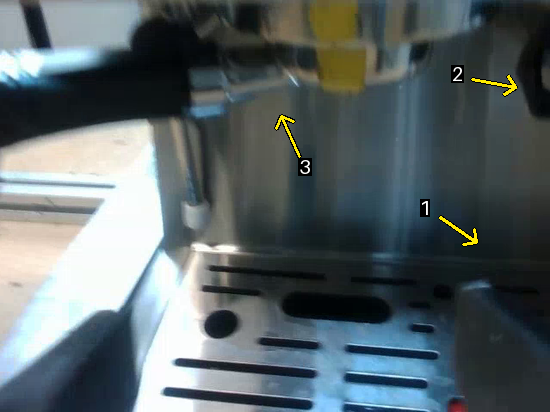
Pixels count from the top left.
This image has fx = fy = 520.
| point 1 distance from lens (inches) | 11.1 |
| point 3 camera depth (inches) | 10.1 |
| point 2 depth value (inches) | 9.3 |
